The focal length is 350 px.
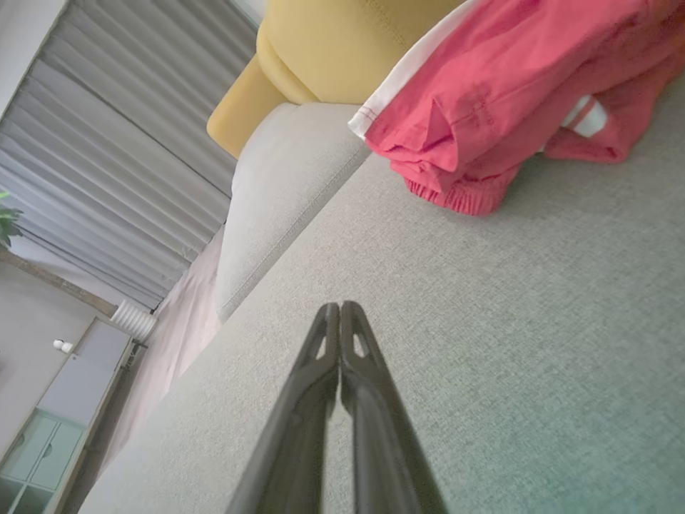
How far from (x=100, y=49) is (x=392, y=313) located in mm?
3906

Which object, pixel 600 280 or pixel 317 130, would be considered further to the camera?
pixel 317 130

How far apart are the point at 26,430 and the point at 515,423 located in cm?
263.7

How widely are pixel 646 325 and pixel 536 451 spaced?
62 millimetres

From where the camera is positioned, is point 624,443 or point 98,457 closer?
point 624,443

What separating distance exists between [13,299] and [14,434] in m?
1.485

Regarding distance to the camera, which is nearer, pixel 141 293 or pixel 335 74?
pixel 335 74

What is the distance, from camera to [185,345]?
6.867ft

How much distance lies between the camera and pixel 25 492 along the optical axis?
5.168ft

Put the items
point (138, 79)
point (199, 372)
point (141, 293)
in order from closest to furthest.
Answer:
point (199, 372)
point (138, 79)
point (141, 293)

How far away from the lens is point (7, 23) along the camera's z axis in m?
2.746

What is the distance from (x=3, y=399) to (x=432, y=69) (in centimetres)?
313.0

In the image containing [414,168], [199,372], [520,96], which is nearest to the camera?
[520,96]

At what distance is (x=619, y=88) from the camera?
16.6 cm

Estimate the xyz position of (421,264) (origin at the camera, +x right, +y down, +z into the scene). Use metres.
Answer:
(0.050, 0.005, 0.226)

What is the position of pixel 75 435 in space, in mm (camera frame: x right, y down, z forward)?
(-1627, 1079, 1989)

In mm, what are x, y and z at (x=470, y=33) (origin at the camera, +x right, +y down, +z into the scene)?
(86, -150, 247)

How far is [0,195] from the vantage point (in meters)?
3.167

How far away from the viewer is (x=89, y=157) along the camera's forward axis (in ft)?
10.672

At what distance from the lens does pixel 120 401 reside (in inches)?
100.96

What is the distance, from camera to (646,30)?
0.485 feet

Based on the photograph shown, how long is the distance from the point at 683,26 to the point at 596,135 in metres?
0.067

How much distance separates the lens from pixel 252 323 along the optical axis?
0.375 m
